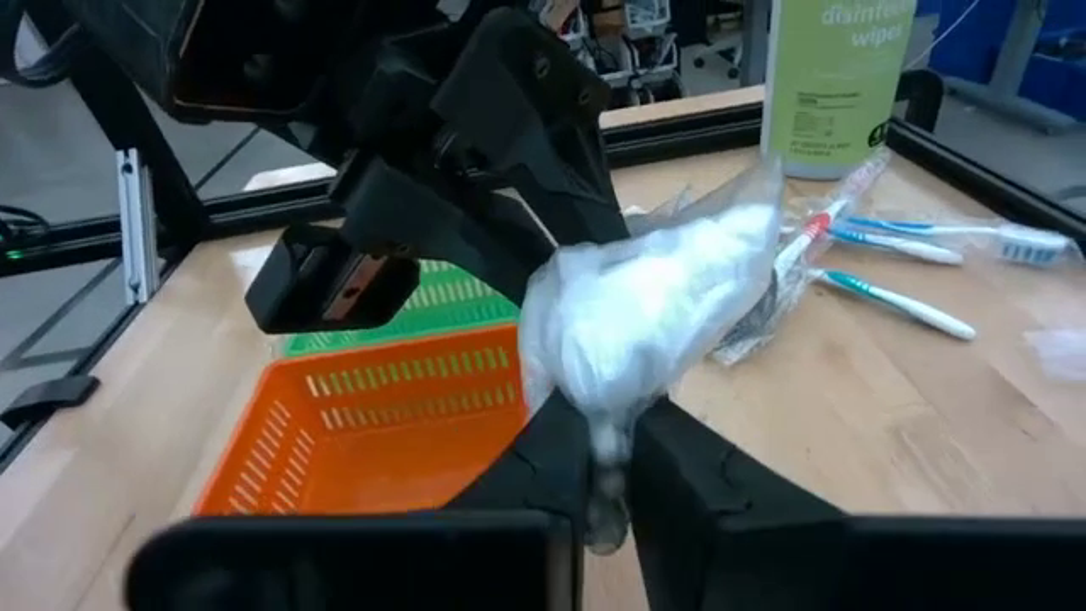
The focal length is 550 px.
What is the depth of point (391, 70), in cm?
13.0
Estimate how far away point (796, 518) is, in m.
0.057
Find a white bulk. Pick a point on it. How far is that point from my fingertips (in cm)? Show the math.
Where the fingertips would meet: pixel (599, 405), depth ≈ 10.9 cm
White bulk: pixel (660, 314), depth ≈ 10.5 cm
Forward = object depth − fingertip depth = 10.5 − 10.9 = -0.4 cm
Right of the fingertips ≈ 1.1 cm
Down from the fingertips ≈ -1.8 cm
Distance = √(forward² + right² + down²) = √((-0.4)² + 1.1² + (-1.8)²) = 2.1 cm
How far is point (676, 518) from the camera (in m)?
0.069
